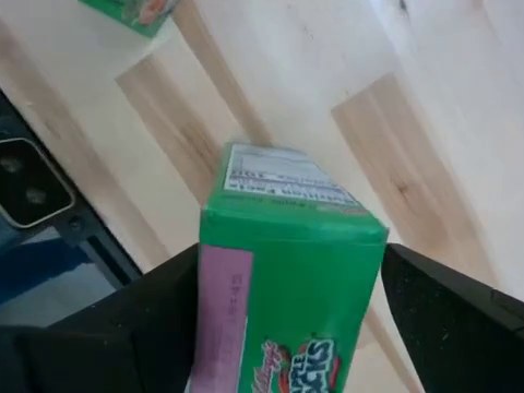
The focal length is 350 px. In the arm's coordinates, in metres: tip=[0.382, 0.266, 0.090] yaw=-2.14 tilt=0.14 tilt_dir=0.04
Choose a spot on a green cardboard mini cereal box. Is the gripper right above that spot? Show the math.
Green cardboard mini cereal box: pixel (288, 284)
Spot straight below the gripper: (299, 258)
Offset right in the image ~ -0.003 m
Offset up in the image ~ 0.008 m, after correcting for the viewing angle (in raw pixels, the point is below the landing spot)
Image right, in the arm's axes = (cos(yaw), sin(yaw)) = (cos(-2.14), sin(-2.14)) = (-0.539, -0.842)
Image up, in the arm's axes = (-sin(yaw), cos(yaw)) = (0.842, -0.539)
Move = offset right * image right + offset up * image up = -0.003 * (-0.539, -0.842) + 0.008 * (0.842, -0.539) = (0.008, -0.002) m
New position = tip + move = (0.382, 0.266) + (0.008, -0.002) = (0.390, 0.264) m
Distance to move = sqrt(0.008**2 + (-0.002)**2) = 0.008 m
Lined up (within 0.02 m)? 0.008 < 0.02, so yes
